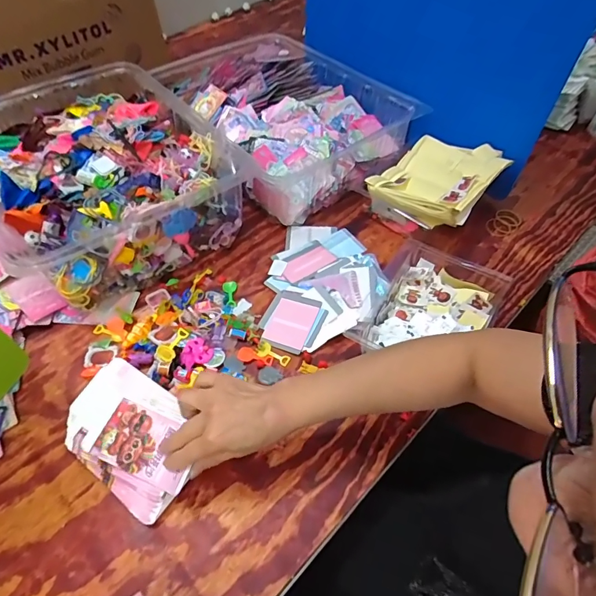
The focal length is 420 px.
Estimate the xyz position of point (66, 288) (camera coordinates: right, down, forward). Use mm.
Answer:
(-309, -13, 567)

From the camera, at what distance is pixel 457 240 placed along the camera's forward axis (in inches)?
27.35

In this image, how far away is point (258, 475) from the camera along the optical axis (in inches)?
19.19

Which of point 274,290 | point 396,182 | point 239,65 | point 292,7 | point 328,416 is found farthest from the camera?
point 292,7

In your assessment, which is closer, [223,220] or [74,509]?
[74,509]

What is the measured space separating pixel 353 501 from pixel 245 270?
370 millimetres

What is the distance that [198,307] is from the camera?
62.2 centimetres

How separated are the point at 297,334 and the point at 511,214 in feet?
1.492

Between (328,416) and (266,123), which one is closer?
(328,416)

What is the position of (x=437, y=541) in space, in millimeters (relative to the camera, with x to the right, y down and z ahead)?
(159, 277, 471)

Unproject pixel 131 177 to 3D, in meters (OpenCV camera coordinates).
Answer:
(-0.235, -0.170, 0.595)

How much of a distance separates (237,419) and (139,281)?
317 millimetres

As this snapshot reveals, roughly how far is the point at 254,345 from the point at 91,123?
18.12 inches

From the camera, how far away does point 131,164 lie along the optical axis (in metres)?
0.618

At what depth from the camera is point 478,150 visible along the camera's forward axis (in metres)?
0.687

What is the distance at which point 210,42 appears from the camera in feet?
4.268

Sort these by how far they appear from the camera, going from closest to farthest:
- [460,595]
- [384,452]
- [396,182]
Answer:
[460,595], [384,452], [396,182]

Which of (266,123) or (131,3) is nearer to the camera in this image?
(266,123)

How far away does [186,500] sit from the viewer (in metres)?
0.469

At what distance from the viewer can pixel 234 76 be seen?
0.846 meters

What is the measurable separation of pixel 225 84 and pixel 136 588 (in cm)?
82.6

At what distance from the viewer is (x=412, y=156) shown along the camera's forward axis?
72.6cm

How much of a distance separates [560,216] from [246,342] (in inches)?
23.29
